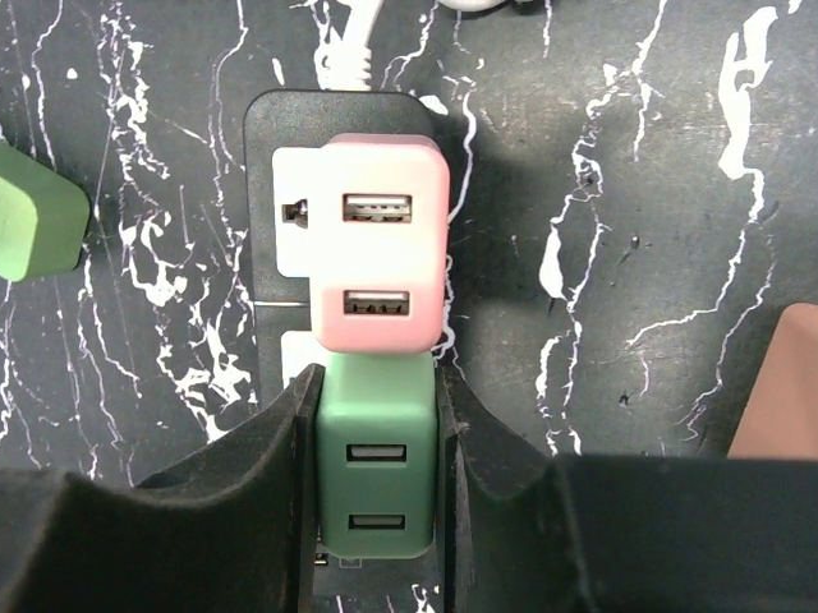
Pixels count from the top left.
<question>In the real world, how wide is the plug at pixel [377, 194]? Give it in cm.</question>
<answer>2.5 cm</answer>
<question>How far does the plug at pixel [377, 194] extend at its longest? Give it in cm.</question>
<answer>4.0 cm</answer>
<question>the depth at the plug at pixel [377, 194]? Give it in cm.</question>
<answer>9.8 cm</answer>
